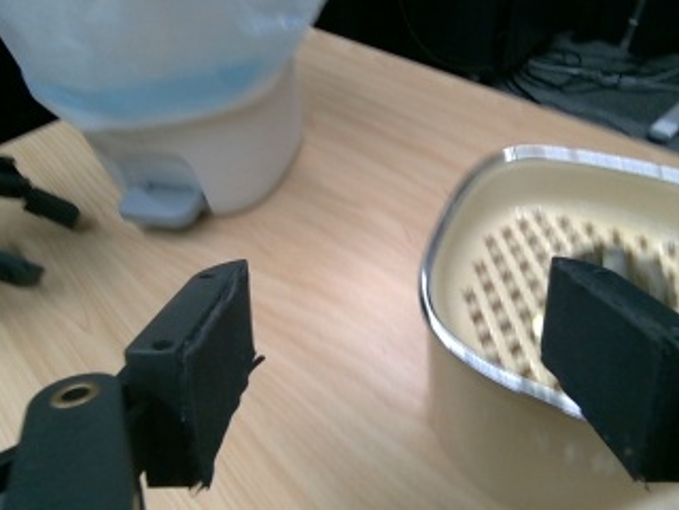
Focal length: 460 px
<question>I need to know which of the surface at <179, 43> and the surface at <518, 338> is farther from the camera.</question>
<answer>surface at <179, 43></answer>
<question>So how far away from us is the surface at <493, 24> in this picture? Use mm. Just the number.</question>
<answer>1568</answer>
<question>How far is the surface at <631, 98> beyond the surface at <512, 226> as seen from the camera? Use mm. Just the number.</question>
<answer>1466</answer>
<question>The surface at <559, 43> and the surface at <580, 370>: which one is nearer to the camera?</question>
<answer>surface at <580, 370></answer>
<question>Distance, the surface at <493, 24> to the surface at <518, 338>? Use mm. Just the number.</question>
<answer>1674</answer>
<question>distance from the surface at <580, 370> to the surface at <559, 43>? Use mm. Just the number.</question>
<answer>2374</answer>
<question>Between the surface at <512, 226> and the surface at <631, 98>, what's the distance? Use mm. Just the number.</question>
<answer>1879</answer>
